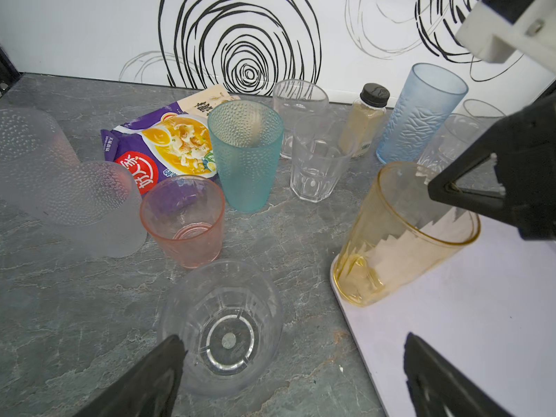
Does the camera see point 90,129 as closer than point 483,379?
No

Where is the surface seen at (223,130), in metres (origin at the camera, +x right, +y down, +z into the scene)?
(-0.060, -0.082, 0.271)

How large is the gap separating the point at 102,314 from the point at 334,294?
0.239 metres

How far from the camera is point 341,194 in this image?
1.200 feet

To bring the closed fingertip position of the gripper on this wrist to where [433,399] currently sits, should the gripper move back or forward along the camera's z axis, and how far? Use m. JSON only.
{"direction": "back", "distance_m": 0.022}

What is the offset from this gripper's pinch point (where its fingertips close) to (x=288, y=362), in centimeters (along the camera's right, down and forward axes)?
(0.5, 9.0, 13.6)

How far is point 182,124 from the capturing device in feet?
1.234

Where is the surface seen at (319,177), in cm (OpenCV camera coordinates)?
(5.9, -4.0, 31.9)

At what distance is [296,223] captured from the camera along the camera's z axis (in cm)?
32.4

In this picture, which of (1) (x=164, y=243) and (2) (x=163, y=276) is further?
(2) (x=163, y=276)

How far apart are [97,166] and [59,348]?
0.522ft

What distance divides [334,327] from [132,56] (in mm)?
564

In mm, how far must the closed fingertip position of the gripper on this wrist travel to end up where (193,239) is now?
143

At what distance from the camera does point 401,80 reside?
0.530m

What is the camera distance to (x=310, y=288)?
0.273 meters

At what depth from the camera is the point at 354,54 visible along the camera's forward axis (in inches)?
19.24

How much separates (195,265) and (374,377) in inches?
8.49

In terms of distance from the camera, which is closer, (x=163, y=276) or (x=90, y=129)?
(x=163, y=276)

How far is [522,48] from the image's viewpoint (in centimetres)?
12.5

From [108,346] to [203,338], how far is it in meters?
0.083

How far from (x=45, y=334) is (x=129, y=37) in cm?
46.1

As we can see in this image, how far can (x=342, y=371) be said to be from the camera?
227 mm

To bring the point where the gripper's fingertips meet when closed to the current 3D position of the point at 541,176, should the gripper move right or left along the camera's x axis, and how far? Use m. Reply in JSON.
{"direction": "right", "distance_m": 0.125}

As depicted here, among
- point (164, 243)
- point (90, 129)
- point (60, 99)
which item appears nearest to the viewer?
point (164, 243)

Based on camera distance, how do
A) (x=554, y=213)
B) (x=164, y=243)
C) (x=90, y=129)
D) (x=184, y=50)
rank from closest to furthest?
1. (x=554, y=213)
2. (x=164, y=243)
3. (x=90, y=129)
4. (x=184, y=50)

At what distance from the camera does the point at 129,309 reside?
244mm

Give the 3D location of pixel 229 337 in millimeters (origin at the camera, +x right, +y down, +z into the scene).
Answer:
(-48, 121, 238)
